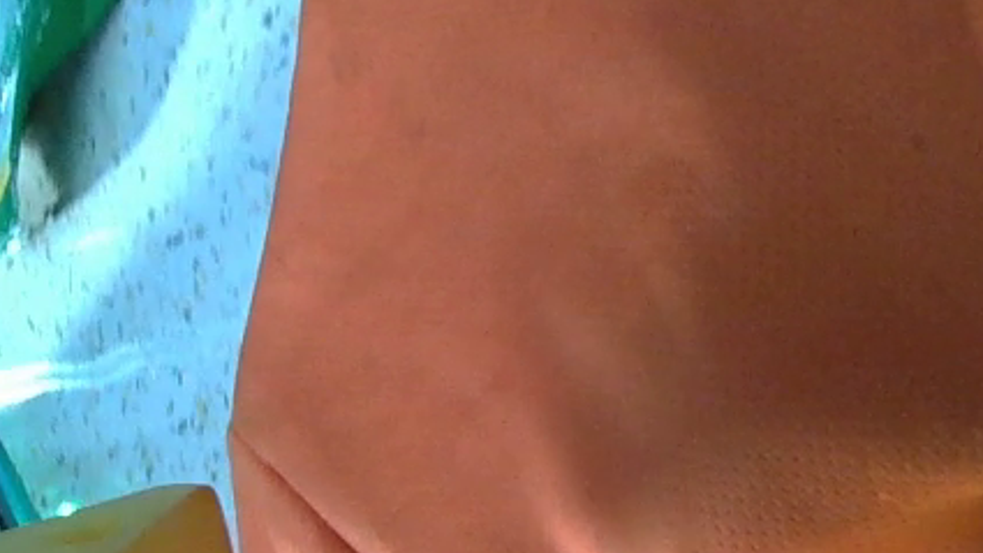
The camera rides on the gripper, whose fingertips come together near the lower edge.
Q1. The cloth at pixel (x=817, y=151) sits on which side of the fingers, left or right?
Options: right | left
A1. right

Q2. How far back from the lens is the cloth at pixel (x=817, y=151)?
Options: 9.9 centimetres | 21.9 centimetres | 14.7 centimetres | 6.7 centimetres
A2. 9.9 centimetres

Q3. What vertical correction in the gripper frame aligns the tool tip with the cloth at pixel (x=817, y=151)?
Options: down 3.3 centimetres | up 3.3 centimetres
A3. up 3.3 centimetres

